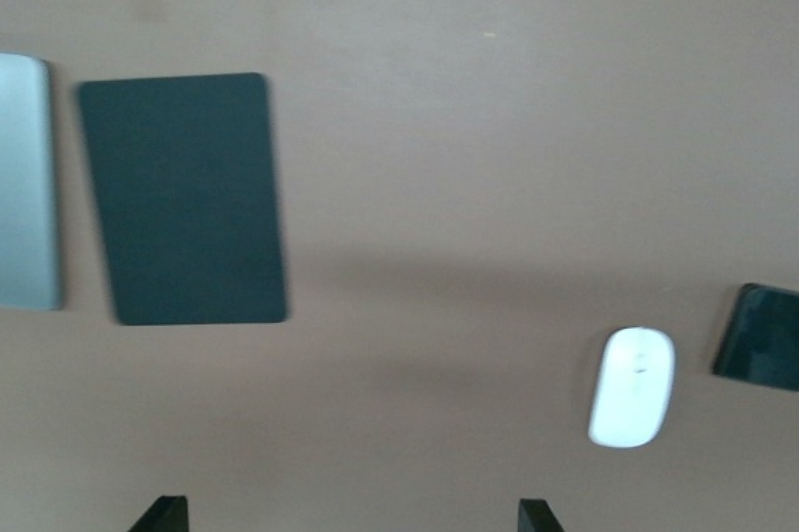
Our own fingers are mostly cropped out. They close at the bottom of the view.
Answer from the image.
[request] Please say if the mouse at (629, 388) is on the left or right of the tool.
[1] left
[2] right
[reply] [2] right
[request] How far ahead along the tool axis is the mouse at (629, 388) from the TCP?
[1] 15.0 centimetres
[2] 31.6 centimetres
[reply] [2] 31.6 centimetres
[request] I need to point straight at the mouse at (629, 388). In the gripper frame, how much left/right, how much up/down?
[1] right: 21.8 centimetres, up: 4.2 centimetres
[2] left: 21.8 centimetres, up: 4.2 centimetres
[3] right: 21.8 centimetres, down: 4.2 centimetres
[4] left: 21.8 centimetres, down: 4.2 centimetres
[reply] [3] right: 21.8 centimetres, down: 4.2 centimetres
